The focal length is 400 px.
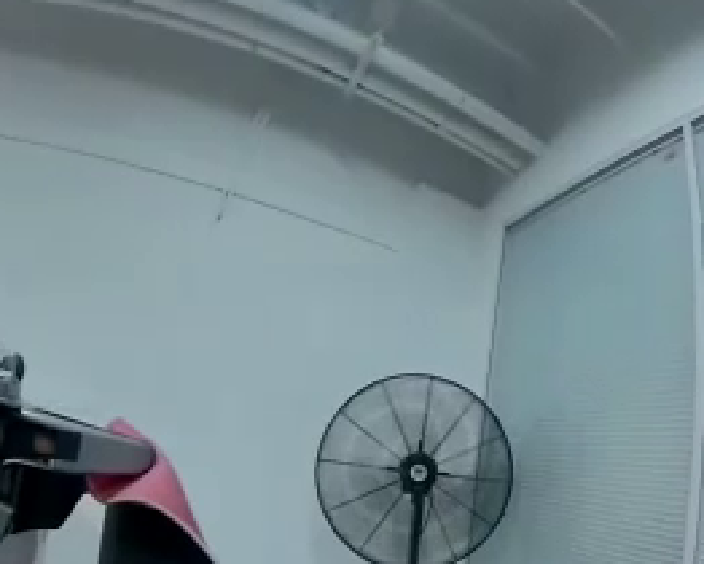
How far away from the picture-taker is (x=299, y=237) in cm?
196.1

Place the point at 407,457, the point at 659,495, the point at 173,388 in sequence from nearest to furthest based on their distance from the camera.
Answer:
1. the point at 659,495
2. the point at 407,457
3. the point at 173,388

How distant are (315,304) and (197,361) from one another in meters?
0.54

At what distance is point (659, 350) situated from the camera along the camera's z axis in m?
0.92

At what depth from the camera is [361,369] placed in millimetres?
1824

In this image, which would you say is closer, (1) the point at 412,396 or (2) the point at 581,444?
(2) the point at 581,444

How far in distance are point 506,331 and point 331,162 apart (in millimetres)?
1191

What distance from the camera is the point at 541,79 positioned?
213.0 cm

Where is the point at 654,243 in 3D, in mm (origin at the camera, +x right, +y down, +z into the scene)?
(930, -183, 1077)

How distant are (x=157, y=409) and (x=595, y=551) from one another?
1654mm

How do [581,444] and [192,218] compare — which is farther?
[192,218]

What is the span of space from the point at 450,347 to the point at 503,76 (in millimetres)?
1639

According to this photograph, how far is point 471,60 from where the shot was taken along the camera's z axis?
2267 millimetres

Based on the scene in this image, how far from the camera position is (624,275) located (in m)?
1.16

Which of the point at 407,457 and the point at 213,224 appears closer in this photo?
the point at 407,457

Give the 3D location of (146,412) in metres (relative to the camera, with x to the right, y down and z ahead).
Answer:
(-0.815, 0.447, 1.561)

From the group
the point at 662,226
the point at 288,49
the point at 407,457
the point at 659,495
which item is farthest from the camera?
the point at 288,49

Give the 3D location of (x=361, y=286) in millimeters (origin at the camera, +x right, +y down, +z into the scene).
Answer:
(42, 18, 1958)

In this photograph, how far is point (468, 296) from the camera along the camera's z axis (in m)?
2.10

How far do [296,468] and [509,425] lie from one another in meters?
0.90

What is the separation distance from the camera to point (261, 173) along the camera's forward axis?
6.605ft

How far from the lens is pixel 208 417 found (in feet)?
5.28

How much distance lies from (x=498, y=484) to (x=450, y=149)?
6.218 ft
